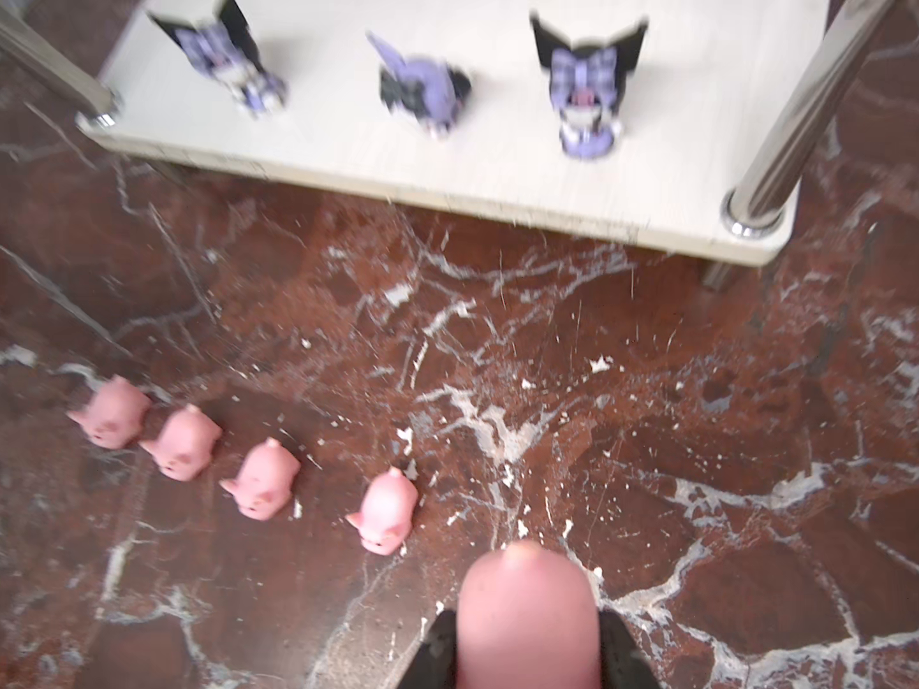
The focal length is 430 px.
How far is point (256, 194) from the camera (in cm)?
36.9
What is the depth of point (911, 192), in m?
0.283
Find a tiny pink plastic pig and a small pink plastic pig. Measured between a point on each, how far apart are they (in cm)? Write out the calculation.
Tiny pink plastic pig: pixel (382, 518), depth ≈ 25.9 cm
Small pink plastic pig: pixel (259, 489), depth ≈ 27.7 cm
Offset in the image plane ≈ 8.5 cm
Depth offset = 27.7 - 25.9 = 1.8 cm
Straight-line distance = √(offset in the image plane² + depth offset²) = √(8.5² + 1.8²) = 8.7 cm
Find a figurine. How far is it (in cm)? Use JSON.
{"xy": [591, 69], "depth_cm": 19.5}
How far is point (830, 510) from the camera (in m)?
0.246
